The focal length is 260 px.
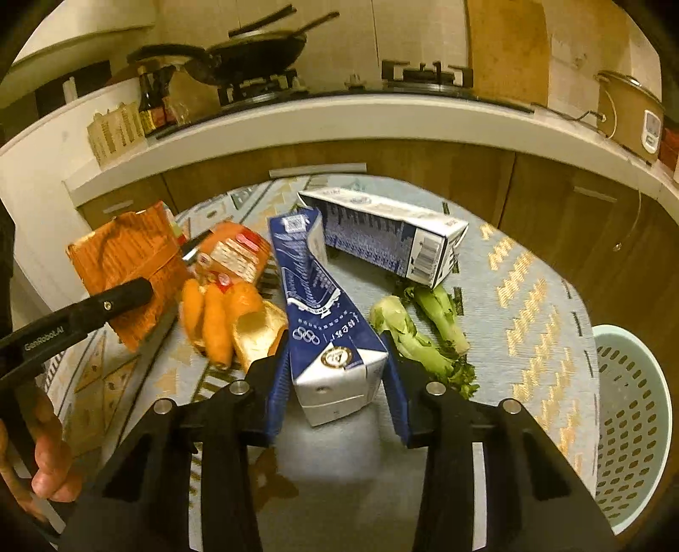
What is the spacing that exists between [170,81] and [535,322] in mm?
1046

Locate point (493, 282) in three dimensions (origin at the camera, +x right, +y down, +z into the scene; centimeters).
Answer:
(12.4, 0.5, 18.3)

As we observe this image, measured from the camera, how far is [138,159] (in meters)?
0.339

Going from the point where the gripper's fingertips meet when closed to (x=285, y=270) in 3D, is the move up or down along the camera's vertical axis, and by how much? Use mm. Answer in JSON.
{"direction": "up", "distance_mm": 40}

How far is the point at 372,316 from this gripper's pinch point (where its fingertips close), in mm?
44

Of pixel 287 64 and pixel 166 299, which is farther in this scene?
pixel 287 64

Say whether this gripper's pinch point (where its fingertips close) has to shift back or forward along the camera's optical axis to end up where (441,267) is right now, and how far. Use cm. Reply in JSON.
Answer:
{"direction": "forward", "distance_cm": 2.7}

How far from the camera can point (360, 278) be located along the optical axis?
0.207 metres

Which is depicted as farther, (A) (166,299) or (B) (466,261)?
(B) (466,261)

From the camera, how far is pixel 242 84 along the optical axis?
47.3 cm

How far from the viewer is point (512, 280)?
182 mm

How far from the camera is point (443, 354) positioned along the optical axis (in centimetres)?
13.2

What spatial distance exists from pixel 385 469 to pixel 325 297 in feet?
0.324

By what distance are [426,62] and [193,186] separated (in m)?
0.784

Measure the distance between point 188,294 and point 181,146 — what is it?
1.023 feet

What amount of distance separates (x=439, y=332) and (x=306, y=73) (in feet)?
2.952

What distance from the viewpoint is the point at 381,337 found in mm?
116

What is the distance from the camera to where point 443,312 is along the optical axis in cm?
15.7

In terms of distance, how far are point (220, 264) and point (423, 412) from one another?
0.189 metres

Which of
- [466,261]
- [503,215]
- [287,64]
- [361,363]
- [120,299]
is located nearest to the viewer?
[361,363]

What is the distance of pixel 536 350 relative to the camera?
0.137 meters

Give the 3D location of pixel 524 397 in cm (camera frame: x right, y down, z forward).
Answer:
(11.4, 7.4, 11.8)

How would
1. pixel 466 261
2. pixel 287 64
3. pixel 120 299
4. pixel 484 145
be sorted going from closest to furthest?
pixel 120 299, pixel 466 261, pixel 484 145, pixel 287 64

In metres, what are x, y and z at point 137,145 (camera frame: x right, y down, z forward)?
(-0.616, -0.402, 0.549)

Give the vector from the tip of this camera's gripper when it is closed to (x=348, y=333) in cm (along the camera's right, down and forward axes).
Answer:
(0.3, -1.2, -2.0)

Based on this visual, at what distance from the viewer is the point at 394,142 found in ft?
1.029

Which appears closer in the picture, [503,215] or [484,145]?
[484,145]
